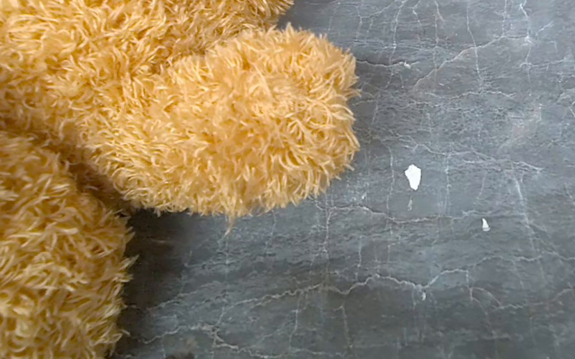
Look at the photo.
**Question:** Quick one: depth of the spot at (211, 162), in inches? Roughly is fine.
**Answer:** 6in.

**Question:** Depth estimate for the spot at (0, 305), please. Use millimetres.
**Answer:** 139mm.

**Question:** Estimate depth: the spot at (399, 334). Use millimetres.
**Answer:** 155mm.

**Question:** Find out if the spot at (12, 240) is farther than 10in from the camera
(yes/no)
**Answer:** No.

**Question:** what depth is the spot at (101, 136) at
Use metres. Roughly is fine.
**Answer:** 0.17m.

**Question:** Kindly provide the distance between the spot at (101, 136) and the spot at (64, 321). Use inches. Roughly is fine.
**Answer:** 2in.

